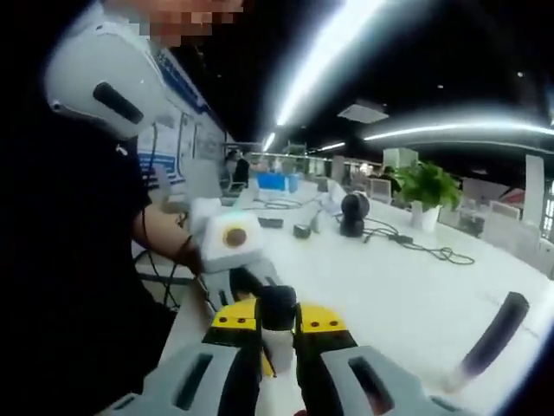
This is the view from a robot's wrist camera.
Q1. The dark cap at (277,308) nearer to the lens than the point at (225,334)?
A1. No

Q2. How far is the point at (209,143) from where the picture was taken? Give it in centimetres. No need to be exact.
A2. It's about 368 centimetres away.

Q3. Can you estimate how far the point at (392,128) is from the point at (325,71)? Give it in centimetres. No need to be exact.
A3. ~253 centimetres

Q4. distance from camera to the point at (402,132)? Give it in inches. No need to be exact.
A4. Its depth is about 136 inches.

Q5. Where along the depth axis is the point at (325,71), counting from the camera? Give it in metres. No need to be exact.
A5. I'd estimate 2.21 metres.

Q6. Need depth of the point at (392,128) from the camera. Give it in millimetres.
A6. The point at (392,128) sits about 3684 millimetres away.

